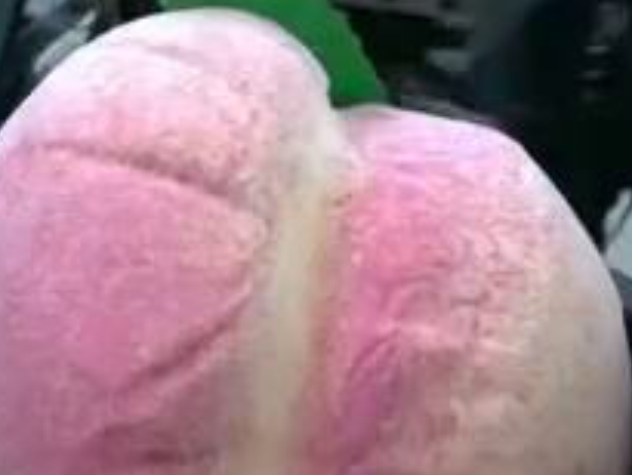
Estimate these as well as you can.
What depth does the camera see point (528, 346) at? No need to be exact.
I'd say 8 centimetres.
dist point (223, 140) to point (23, 306)? No need to be exact.
Estimated: 2 centimetres.
How far off is point (223, 140) from whoever took this picture? No need to be exact.
I'd estimate 8 centimetres.
How far does the camera sit from point (109, 430)? No need to be exact.
Point (109, 430) sits about 7 centimetres away.
How far is point (621, 346) from me, looking through this camera? No need to be exact.
Maybe 9 centimetres.
Depth of point (23, 306) from the viewer? No need to be exact.
I'd say 8 centimetres.
How much distance separates the camera from point (300, 143)? No need to be exact.
Its depth is about 9 centimetres.
